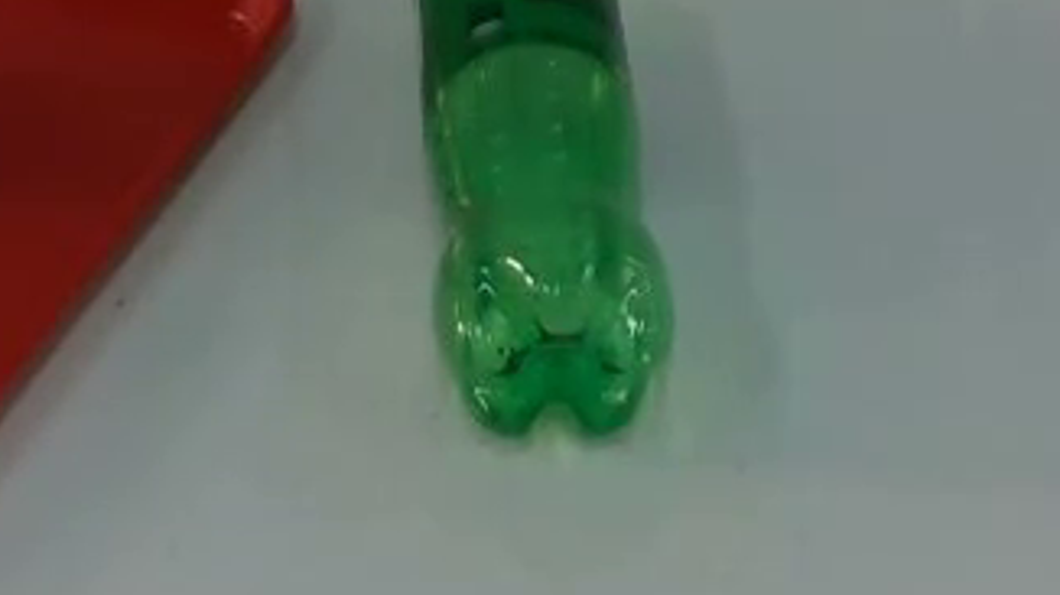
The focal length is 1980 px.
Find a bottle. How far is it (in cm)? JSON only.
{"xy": [557, 317], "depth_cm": 47.8}
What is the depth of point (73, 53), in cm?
62.6
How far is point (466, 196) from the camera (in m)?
0.50
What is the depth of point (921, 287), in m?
0.54
